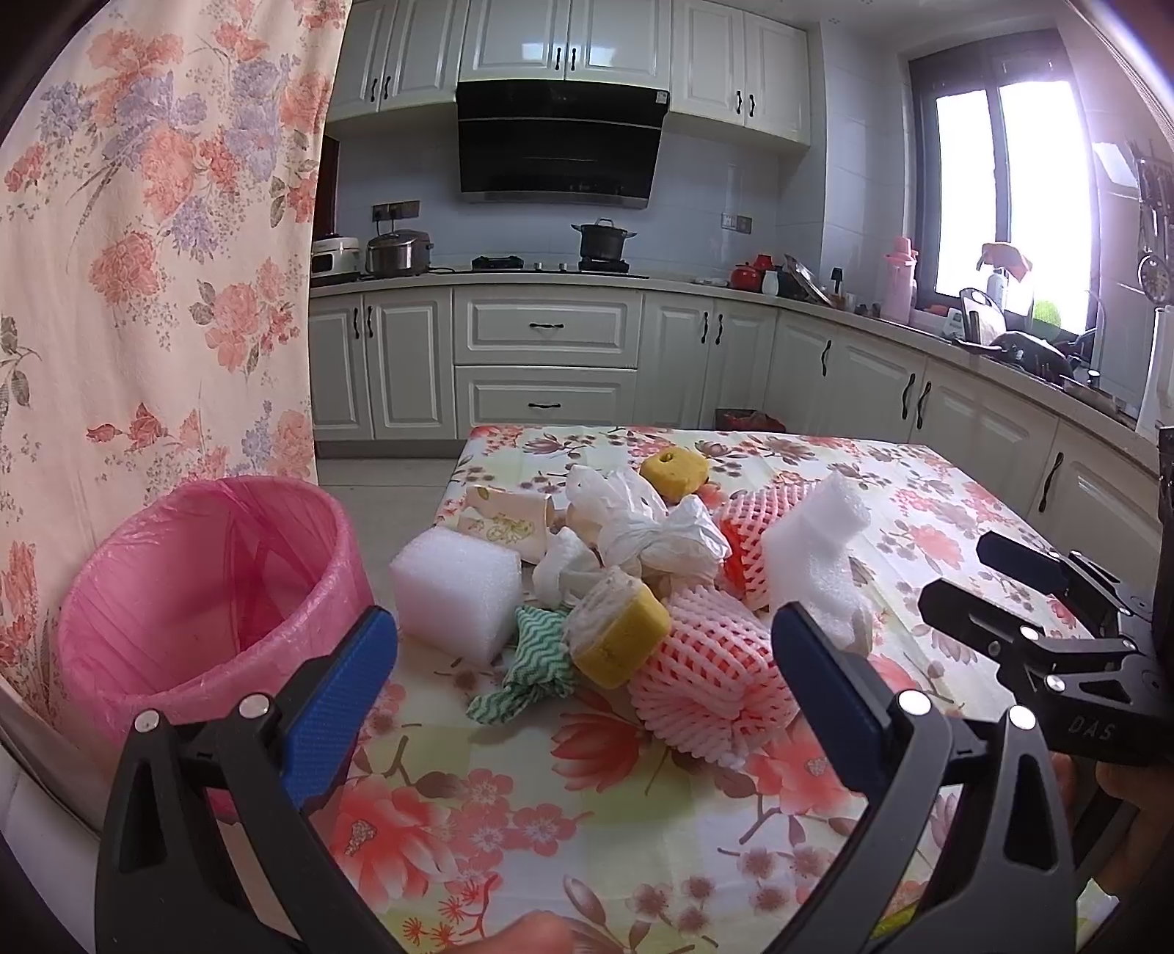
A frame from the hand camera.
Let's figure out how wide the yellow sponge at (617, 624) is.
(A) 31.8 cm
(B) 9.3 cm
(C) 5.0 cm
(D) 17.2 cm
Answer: (C) 5.0 cm
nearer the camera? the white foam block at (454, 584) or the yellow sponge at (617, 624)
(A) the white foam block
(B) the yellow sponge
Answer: (B) the yellow sponge
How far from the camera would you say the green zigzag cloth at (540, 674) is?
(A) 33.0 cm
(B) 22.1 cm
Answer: (B) 22.1 cm
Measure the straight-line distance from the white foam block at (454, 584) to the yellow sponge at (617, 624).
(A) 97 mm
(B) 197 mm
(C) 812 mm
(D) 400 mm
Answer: (A) 97 mm
